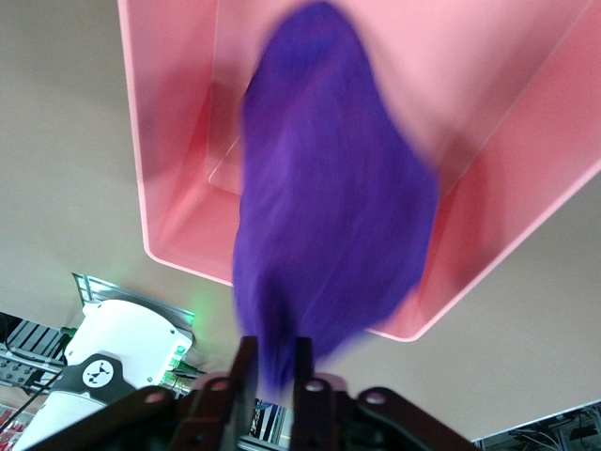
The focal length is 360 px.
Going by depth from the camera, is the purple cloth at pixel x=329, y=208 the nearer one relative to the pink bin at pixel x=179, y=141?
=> Yes
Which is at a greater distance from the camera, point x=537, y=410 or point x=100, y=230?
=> point x=537, y=410
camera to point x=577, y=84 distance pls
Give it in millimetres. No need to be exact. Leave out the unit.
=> 200
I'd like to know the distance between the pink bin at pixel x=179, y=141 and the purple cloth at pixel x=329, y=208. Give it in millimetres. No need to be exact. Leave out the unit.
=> 132
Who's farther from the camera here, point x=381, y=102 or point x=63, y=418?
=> point x=63, y=418
